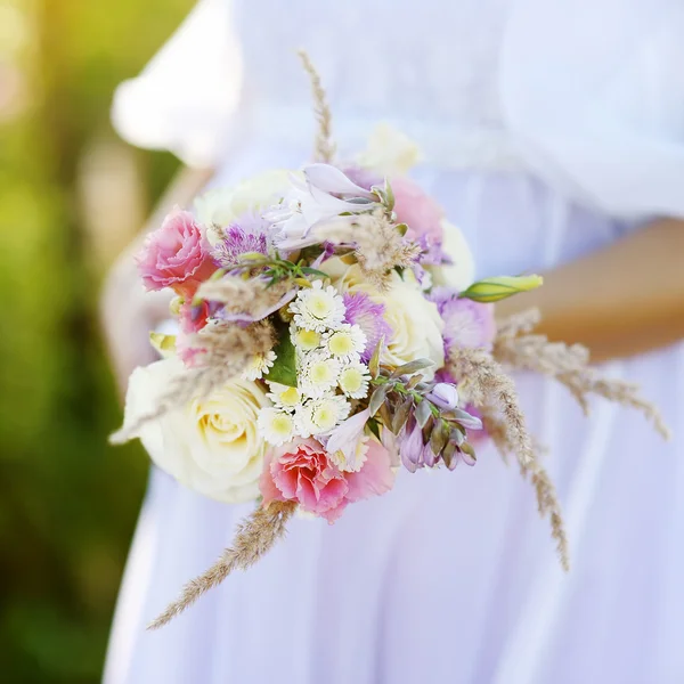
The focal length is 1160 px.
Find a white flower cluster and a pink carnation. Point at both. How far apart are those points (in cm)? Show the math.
White flower cluster: pixel (317, 369), depth ~ 58.1 cm
Pink carnation: pixel (323, 478), depth ~ 59.5 cm
Difference in the image plane ~ 5.6 cm
Depth difference = 59.5 - 58.1 = 1.4 cm
Straight-line distance = sqrt(difference in the image plane**2 + depth difference**2) = sqrt(5.6**2 + 1.4**2) = 5.8 cm
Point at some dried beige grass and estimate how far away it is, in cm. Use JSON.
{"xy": [567, 367], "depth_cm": 63.4}
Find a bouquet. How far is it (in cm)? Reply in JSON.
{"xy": [332, 345], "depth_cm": 58.1}
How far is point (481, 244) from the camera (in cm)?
84.8
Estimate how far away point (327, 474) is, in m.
0.596
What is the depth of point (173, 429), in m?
0.623
